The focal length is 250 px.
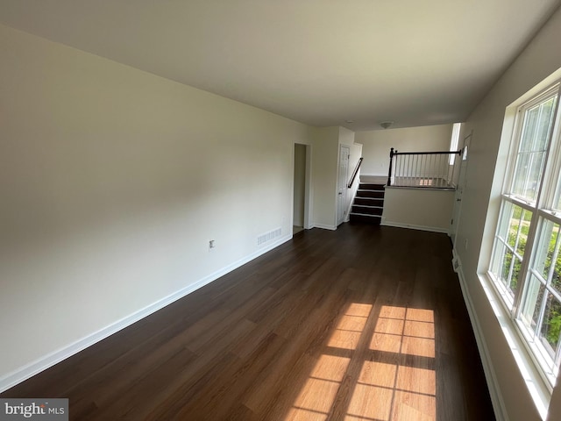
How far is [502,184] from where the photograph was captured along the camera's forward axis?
87.4 inches

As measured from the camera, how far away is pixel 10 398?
5.45ft

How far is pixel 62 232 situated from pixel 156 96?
1.44 m

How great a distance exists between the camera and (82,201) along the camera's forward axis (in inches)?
78.2

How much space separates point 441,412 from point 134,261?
8.73ft

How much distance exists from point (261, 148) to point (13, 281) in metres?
3.07

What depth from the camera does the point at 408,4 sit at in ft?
4.26

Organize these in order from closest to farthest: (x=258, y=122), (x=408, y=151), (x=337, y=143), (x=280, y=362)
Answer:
(x=280, y=362), (x=258, y=122), (x=337, y=143), (x=408, y=151)

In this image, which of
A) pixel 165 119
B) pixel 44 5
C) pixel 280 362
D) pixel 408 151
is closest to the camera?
pixel 44 5

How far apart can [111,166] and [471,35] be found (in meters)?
2.80

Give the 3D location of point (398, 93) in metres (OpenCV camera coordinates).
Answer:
(1.34, -1.33, 2.84)

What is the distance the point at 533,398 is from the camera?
116 cm

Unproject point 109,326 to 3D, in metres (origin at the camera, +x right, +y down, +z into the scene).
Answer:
(-1.54, 1.04, 2.26)

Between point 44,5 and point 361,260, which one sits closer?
point 44,5

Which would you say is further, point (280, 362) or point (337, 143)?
point (337, 143)

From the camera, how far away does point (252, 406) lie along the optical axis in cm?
162

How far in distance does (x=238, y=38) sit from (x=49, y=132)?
58.3 inches

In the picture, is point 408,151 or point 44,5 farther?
point 408,151

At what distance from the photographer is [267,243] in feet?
14.6

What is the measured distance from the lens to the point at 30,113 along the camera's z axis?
168 centimetres

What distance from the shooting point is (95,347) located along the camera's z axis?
83.2 inches

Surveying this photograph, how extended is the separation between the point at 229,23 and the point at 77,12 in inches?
32.9

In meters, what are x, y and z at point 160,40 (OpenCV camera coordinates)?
(-0.82, -1.17, 1.72)
